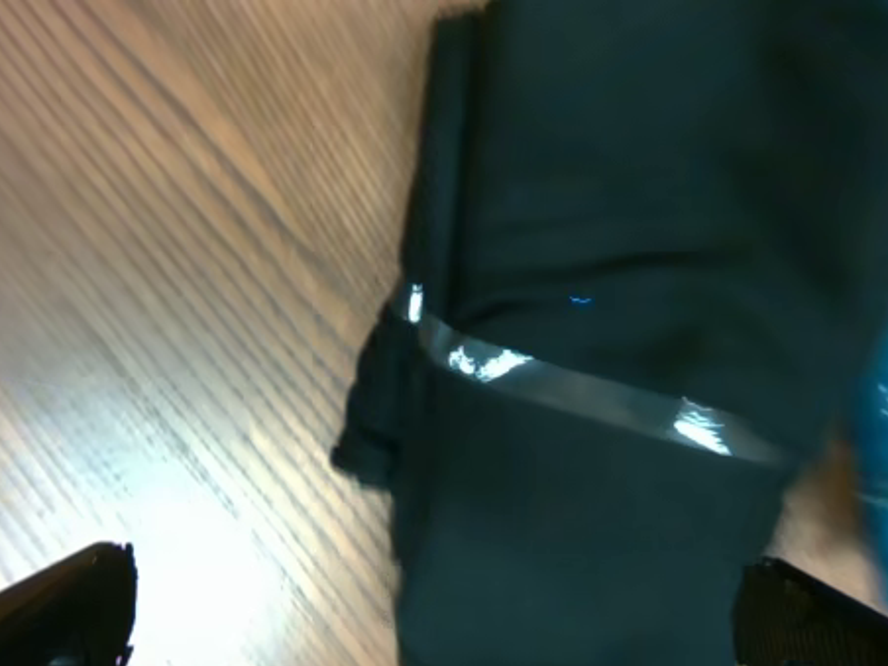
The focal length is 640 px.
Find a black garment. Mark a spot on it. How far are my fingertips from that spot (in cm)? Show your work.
Where the fingertips would meet: at (433, 581), depth ≈ 9.5 cm
Black garment: at (698, 154), depth ≈ 18.9 cm
Ahead = object depth - fingertip depth = 18.9 - 9.5 = 9.4 cm
Right of the fingertips ≈ 7.8 cm
Down from the fingertips ≈ -9.4 cm
Straight-line distance = √(ahead² + right² + down²) = √(9.4² + 7.8² + (-9.4)²) = 15.4 cm
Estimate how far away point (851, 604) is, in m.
0.074
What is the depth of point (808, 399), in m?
0.196
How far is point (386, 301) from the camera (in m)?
0.242
